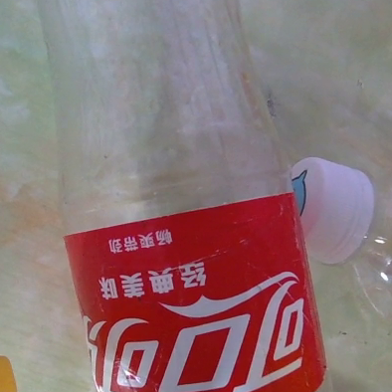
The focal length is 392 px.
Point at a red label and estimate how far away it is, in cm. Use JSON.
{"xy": [193, 332], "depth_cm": 7.7}
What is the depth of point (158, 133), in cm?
8.0
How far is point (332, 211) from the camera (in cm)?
10.9
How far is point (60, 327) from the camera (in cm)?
12.5
